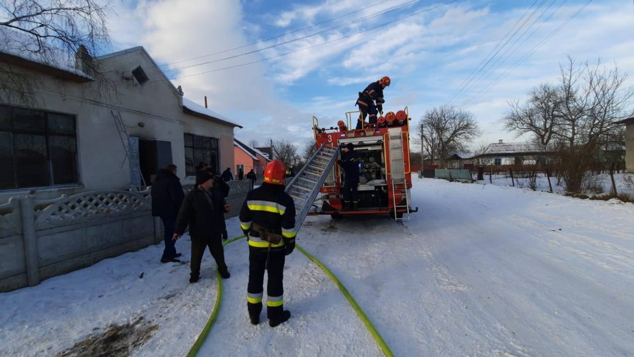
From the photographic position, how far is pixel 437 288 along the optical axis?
150 inches

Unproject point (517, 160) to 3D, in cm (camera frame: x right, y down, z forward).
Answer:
(1549, -141, 2169)

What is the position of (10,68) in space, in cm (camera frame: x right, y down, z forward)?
(-671, -241, 615)

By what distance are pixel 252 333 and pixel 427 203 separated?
435 inches

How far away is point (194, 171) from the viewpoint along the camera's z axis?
13047mm

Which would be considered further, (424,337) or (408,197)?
(408,197)

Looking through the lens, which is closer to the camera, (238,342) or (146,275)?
(238,342)

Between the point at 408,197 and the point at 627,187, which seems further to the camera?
the point at 627,187

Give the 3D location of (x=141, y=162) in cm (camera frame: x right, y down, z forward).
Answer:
(-669, -62, 1072)

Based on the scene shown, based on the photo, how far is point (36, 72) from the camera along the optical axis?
685cm

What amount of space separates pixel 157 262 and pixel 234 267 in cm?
144

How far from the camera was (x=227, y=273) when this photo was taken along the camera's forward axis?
432cm

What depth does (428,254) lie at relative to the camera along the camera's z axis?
5188mm

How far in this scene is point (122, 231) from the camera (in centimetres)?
509

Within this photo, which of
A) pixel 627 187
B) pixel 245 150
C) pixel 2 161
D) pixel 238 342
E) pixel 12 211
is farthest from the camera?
pixel 245 150

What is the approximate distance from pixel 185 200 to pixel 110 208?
1.92m

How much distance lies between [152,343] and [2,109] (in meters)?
7.51

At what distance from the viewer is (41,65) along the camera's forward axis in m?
6.57

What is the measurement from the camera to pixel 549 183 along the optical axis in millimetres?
13281

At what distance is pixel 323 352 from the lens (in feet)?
8.42

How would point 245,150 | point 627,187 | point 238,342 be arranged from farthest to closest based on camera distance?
point 245,150 → point 627,187 → point 238,342

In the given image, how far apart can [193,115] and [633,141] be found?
31.9m

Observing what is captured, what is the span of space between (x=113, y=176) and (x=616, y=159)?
2018 cm
